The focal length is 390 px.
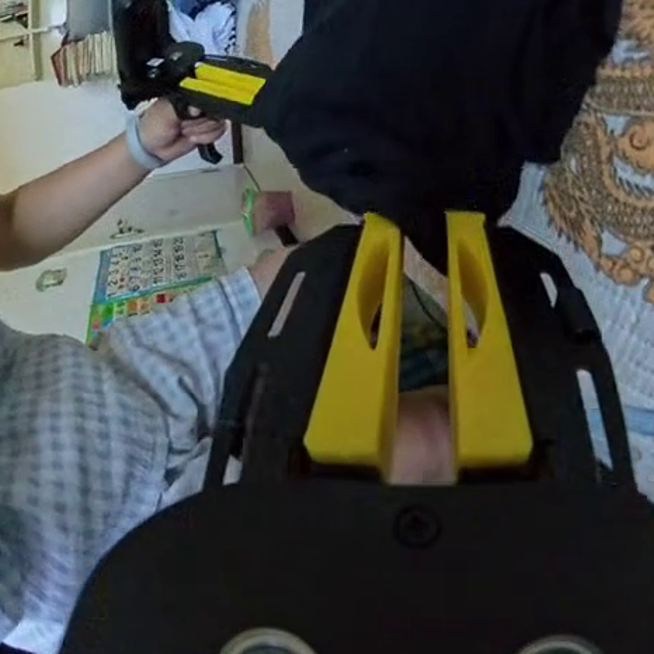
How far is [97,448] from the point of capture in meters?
0.378

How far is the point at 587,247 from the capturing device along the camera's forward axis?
0.151m

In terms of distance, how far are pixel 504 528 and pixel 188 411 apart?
469 mm

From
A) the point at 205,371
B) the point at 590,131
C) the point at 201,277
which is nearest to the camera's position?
the point at 590,131

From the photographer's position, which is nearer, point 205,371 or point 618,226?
point 618,226

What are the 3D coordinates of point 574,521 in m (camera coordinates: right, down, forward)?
(0.032, 0.030, 0.047)

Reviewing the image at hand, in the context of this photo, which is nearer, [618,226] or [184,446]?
[618,226]

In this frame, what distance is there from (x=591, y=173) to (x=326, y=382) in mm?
147

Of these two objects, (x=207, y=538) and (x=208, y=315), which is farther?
(x=208, y=315)

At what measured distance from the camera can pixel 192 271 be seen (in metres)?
2.109

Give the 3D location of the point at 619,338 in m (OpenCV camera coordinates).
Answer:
(0.132, 0.013, 0.151)

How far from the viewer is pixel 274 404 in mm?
76

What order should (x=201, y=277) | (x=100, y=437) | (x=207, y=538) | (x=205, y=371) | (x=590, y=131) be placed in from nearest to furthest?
1. (x=207, y=538)
2. (x=590, y=131)
3. (x=100, y=437)
4. (x=205, y=371)
5. (x=201, y=277)

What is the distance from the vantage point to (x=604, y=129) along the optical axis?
120 millimetres

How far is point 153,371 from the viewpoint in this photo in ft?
1.583

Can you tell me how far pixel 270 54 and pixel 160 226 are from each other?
7.242ft

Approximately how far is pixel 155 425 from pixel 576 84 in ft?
1.599

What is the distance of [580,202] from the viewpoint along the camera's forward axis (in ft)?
0.479

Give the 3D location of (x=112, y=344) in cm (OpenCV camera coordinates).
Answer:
(-28.5, 3.6, 50.5)

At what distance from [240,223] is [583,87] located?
8.227ft

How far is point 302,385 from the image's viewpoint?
0.254 ft

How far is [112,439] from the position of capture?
15.56 inches
